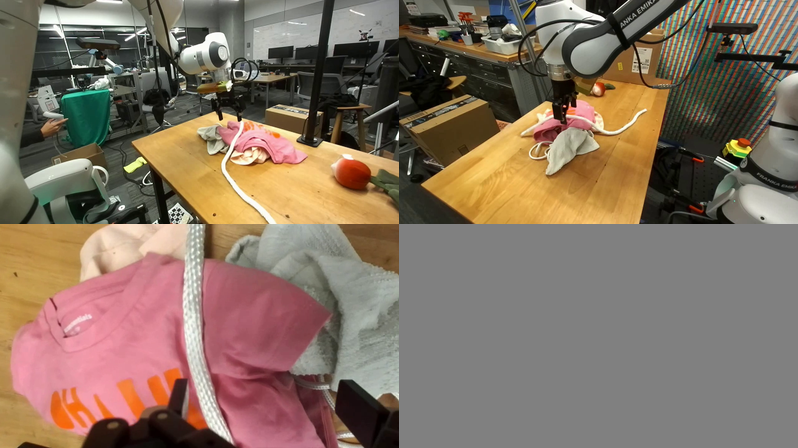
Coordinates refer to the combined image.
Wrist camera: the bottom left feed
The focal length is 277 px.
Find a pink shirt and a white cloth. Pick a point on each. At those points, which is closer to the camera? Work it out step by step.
Pink shirt: at (157, 345), depth ≈ 21.0 cm
White cloth: at (376, 311), depth ≈ 17.5 cm
Depths: 17.5 < 21.0
Answer: white cloth
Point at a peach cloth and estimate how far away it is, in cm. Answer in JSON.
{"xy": [134, 243], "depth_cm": 23.6}
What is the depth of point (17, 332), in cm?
28.6
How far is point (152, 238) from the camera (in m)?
0.232
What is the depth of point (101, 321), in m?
0.210
